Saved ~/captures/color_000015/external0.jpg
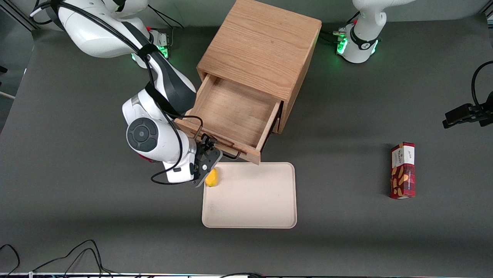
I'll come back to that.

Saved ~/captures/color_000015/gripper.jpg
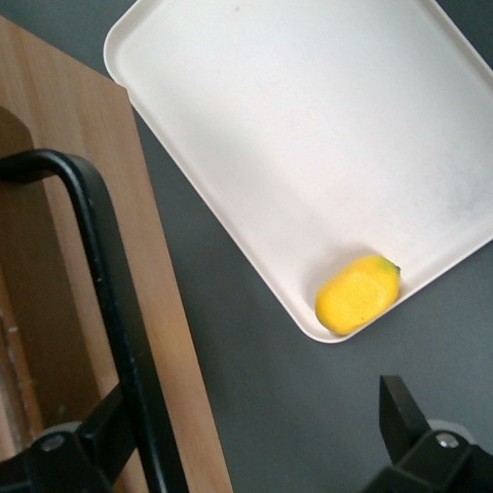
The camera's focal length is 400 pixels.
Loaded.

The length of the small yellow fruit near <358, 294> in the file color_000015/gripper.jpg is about eighty-one millimetres.
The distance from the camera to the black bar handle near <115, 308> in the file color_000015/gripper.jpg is one hundred seventeen millimetres.
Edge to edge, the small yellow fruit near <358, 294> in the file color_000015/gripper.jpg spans forty-eight millimetres.
